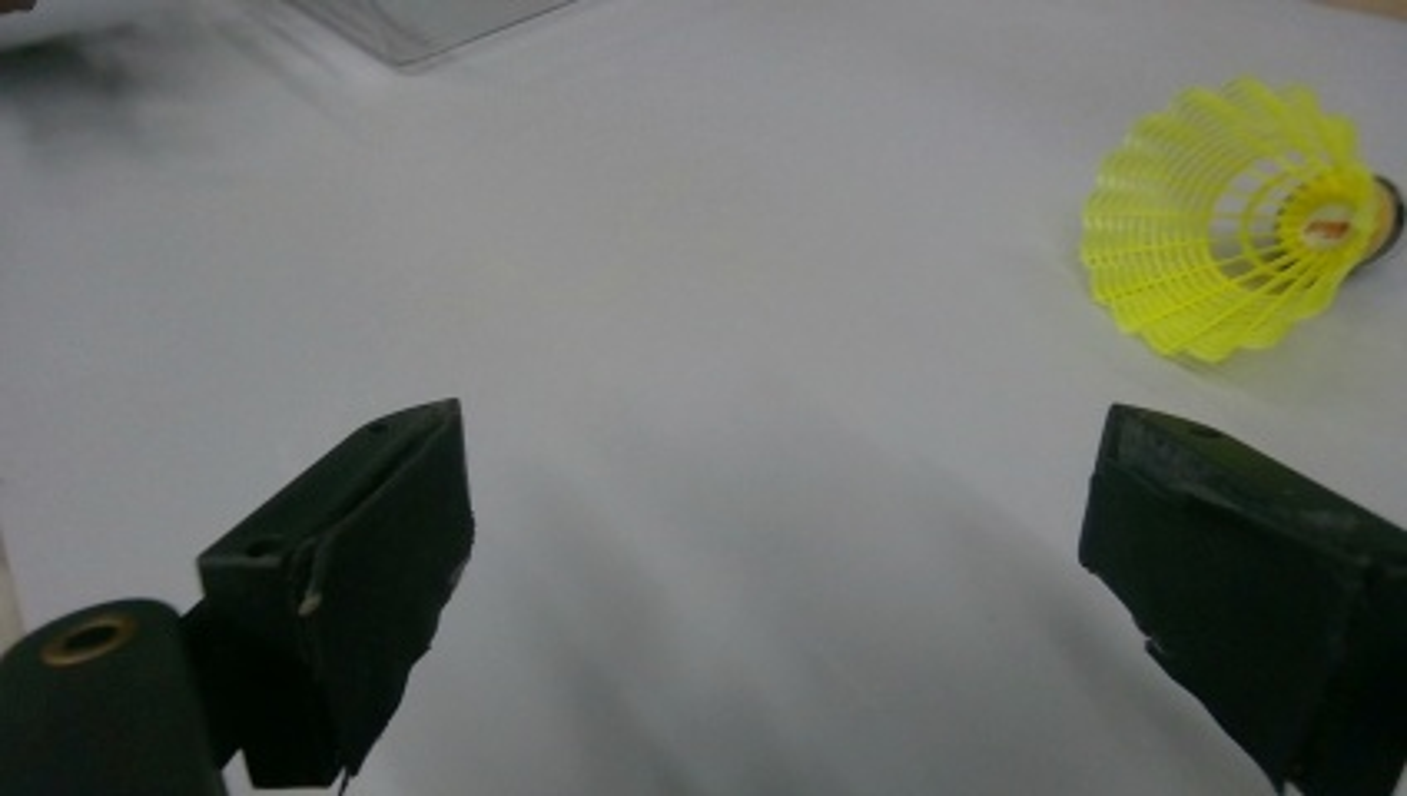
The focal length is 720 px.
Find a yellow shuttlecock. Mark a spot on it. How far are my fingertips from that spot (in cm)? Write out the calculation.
Where the fingertips would meet: pixel (759, 439), depth ≈ 11.2 cm
Yellow shuttlecock: pixel (1239, 210), depth ≈ 20.9 cm
Ahead = object depth − fingertip depth = 20.9 − 11.2 = 9.7 cm
Right of the fingertips ≈ 14.8 cm
Down from the fingertips ≈ -6.1 cm
Distance = √(ahead² + right² + down²) = √(9.7² + 14.8² + (-6.1)²) = 18.7 cm
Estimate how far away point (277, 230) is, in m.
0.25
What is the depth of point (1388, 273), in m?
0.20
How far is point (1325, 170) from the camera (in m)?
0.18
